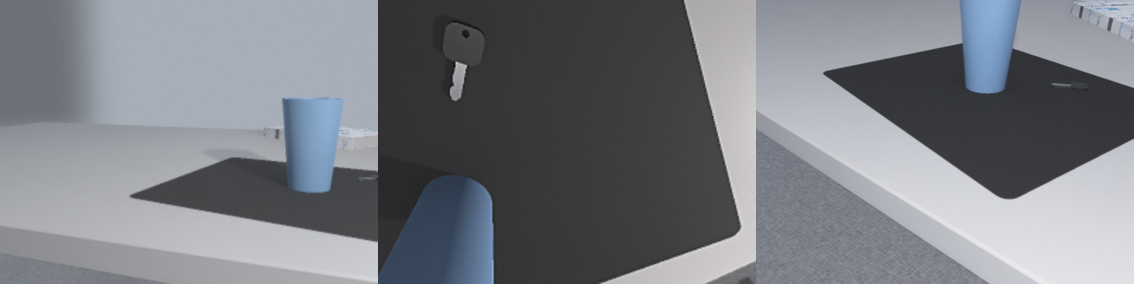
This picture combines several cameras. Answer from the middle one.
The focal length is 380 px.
Camera-to-key at (461,51) range? Tell me briefly. Answer: Estimated at 21.9 centimeters.
Distance between the spot at pixel (677,75) and the spot at pixel (712,126) please
Answer in a sentence. Answer: The distance is about 4.6 centimeters.
please estimate depth for the cup at (436,273)
Tell me briefly. Answer: Roughly 18.4 centimeters.
